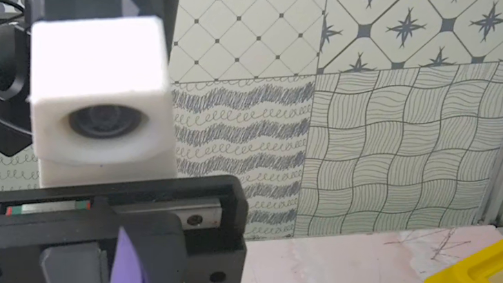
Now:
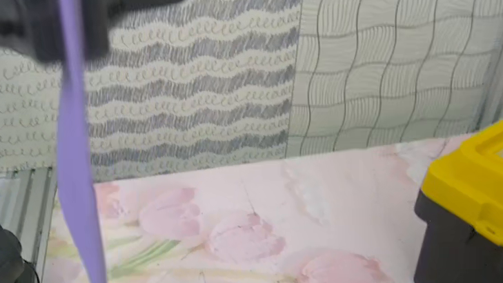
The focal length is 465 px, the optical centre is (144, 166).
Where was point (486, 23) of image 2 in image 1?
[491, 123]
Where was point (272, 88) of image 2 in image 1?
[282, 171]
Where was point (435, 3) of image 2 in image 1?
[442, 104]
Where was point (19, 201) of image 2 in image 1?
hidden
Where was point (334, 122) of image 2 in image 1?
[341, 205]
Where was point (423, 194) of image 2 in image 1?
out of view
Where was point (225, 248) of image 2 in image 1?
out of view
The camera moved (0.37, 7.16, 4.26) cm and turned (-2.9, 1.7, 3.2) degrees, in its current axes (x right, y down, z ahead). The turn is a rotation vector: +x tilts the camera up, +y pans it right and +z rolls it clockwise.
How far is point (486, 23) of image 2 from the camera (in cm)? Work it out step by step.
Match in image 1: (491, 123)
Lens distortion: small, but non-square pixels can throw off triangulation
Estimated depth ≈ 70.9 cm
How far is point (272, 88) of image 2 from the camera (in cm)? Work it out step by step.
Match in image 1: (282, 171)
Lens distortion: small, but non-square pixels can throw off triangulation
Estimated depth ≈ 74.0 cm
